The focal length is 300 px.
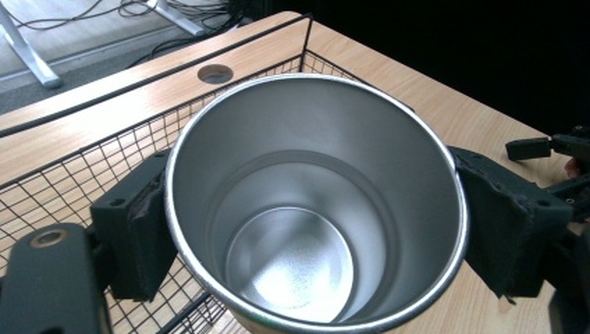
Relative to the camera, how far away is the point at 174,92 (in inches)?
15.26

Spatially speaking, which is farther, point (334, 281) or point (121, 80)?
point (121, 80)

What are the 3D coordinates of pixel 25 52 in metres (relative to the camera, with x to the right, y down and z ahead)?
(-1.218, -0.520, 1.361)

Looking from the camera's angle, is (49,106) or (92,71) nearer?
(49,106)

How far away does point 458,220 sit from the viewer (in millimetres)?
73

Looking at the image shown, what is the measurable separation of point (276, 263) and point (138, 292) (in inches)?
2.18

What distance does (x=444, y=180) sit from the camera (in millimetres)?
82

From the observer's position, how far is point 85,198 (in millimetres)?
277

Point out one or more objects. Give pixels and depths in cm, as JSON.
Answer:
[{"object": "cup", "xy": [313, 209], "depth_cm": 12.8}]

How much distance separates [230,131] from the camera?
9.3 centimetres

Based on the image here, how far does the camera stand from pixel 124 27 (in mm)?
1638

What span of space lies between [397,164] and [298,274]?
0.180 feet

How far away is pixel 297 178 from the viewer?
12.0cm

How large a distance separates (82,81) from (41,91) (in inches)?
6.33

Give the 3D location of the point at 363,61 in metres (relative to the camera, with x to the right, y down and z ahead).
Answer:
(0.114, -0.169, 0.487)

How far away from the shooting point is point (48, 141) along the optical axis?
315 mm

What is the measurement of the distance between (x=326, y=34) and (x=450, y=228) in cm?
52.6

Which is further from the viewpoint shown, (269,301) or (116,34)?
(116,34)
